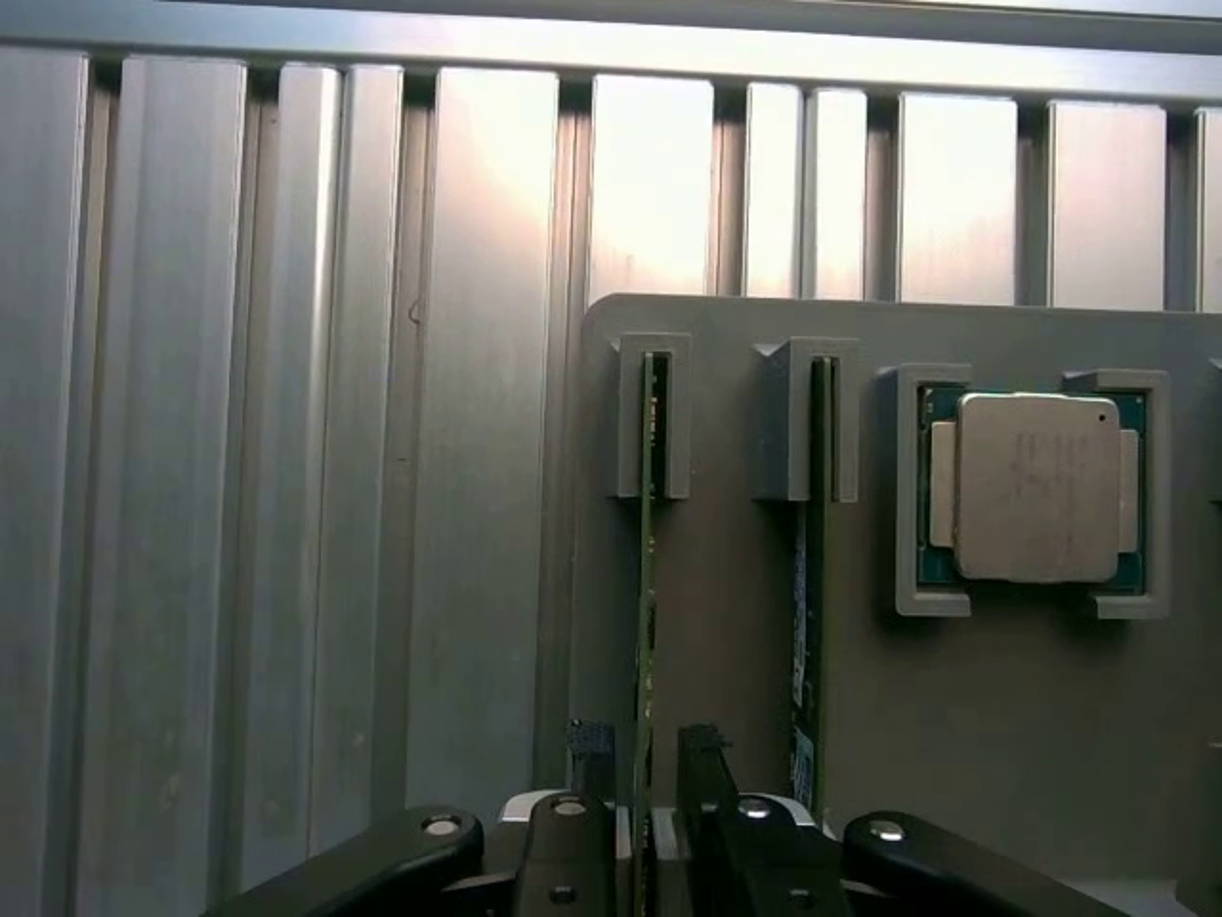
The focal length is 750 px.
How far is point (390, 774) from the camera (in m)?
0.18
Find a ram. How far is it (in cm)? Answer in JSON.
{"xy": [648, 518], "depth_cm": 15.6}
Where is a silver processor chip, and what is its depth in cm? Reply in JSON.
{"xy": [1041, 488], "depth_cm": 16.9}
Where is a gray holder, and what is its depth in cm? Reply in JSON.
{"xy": [726, 633], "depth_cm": 18.0}
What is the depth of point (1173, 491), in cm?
18.5
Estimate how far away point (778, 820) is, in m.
0.10
